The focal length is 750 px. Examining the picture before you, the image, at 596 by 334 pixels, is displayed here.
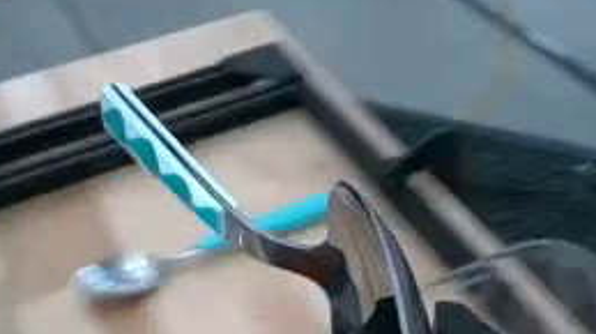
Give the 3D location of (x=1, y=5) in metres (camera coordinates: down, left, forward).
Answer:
(-0.552, 1.018, 2.678)

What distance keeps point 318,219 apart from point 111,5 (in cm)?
225.6

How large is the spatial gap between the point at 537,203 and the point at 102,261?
58.9cm

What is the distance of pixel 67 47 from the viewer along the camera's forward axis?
2.446 meters

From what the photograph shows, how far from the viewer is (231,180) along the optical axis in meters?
0.597

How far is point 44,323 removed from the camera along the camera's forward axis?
500 millimetres

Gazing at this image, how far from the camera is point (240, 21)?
772mm

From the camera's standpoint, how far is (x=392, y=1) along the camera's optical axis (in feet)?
8.464

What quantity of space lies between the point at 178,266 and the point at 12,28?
2.250 meters

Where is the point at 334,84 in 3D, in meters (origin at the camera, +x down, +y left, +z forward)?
(-0.073, -0.034, 0.666)

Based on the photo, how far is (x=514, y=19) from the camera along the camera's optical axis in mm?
2448

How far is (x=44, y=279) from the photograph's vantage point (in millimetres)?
531

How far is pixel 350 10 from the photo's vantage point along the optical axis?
99.90 inches

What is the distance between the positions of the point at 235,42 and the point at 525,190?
43.2 centimetres

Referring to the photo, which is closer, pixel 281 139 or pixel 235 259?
pixel 235 259

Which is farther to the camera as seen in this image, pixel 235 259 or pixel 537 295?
pixel 235 259

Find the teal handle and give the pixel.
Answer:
(159,155)
